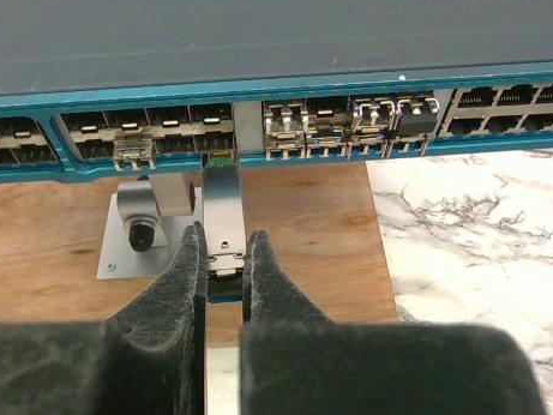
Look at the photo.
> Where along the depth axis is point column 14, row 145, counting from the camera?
roughly 16.1 cm
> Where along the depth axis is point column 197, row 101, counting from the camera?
roughly 15.0 cm
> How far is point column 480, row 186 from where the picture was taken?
roughly 49.9 cm
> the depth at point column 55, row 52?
roughly 15.6 cm
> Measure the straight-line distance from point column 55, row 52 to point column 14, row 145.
roughly 3.6 cm
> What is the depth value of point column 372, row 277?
roughly 43.0 cm
